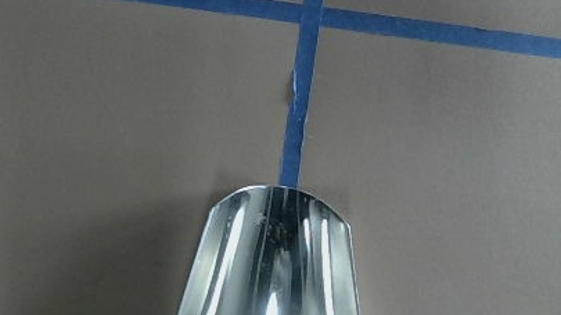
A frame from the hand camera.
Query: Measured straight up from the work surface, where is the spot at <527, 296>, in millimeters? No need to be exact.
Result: 0
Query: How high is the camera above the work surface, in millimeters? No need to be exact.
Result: 335
